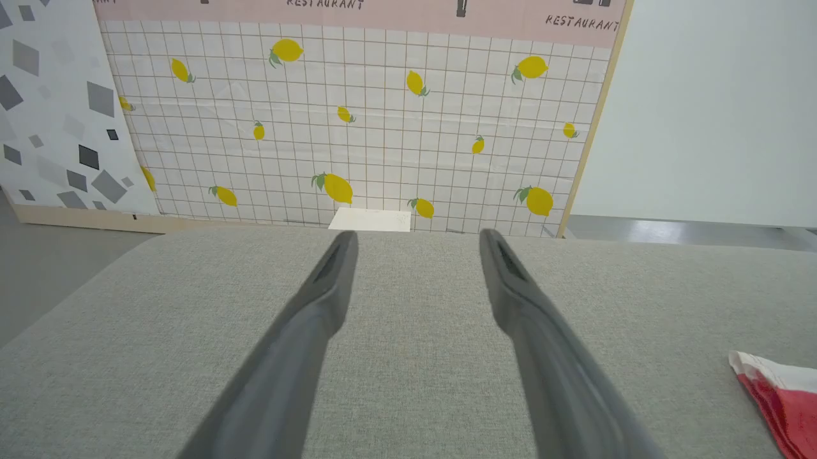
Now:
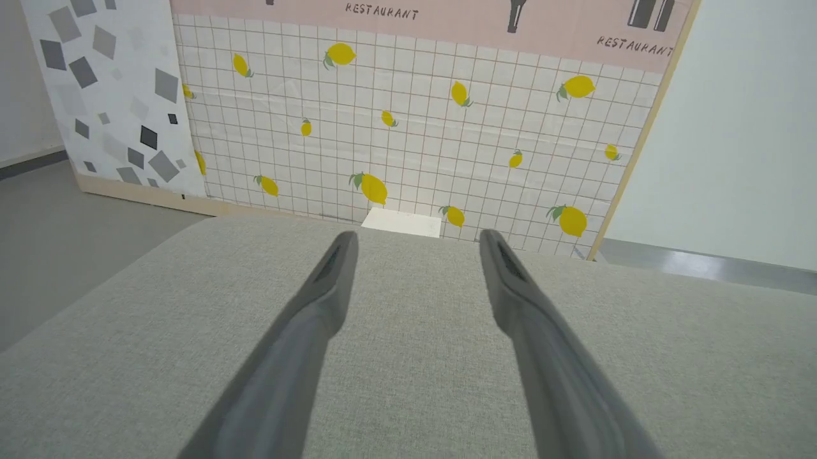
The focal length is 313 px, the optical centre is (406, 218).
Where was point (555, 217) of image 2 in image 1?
[522, 199]
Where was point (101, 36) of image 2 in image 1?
[21, 52]
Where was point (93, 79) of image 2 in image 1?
[18, 99]
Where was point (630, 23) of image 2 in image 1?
[576, 1]
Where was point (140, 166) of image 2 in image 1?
[83, 188]
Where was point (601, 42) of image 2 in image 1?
[550, 21]
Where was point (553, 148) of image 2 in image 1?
[513, 130]
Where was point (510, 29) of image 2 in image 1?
[460, 13]
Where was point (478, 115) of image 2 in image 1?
[436, 104]
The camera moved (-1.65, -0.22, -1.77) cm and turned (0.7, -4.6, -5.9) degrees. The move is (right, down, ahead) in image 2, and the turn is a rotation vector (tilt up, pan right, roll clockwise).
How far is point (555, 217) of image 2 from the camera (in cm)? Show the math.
In image 1: (522, 199)
Lens distortion: small
Without the rotation = (522, 199) rotated by (-0.7, 4.6, 5.9) degrees = (553, 216)
Disparity in x = 553 - 555 = -2 px, too small to triangulate
Depth by eye: about 87.9 cm
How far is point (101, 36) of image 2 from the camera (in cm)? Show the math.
In image 1: (21, 52)
Lens distortion: too large to triangulate
Depth by eye: about 81.5 cm
